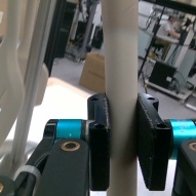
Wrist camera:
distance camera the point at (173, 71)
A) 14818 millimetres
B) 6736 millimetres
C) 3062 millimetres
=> C
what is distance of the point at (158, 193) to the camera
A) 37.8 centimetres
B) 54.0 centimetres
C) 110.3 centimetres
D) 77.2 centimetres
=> A
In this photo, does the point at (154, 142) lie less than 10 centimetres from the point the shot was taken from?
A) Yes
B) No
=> A
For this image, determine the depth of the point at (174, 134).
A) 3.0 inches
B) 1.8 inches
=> A
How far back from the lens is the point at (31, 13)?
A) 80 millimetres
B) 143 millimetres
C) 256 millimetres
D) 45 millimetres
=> C
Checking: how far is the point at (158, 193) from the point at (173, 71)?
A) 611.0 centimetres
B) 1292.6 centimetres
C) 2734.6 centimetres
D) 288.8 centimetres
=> D
